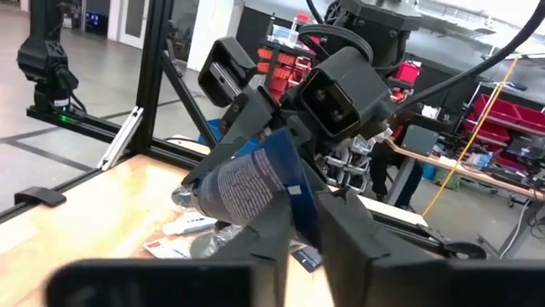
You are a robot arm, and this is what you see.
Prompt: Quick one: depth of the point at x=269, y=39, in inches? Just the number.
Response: 106.5

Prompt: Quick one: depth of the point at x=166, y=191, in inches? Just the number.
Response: 20.7

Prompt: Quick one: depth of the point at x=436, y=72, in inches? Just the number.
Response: 167.6

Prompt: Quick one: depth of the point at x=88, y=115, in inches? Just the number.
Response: 26.9

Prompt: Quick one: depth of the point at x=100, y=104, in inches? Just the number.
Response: 116.0

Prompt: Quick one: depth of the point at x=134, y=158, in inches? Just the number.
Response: 23.9

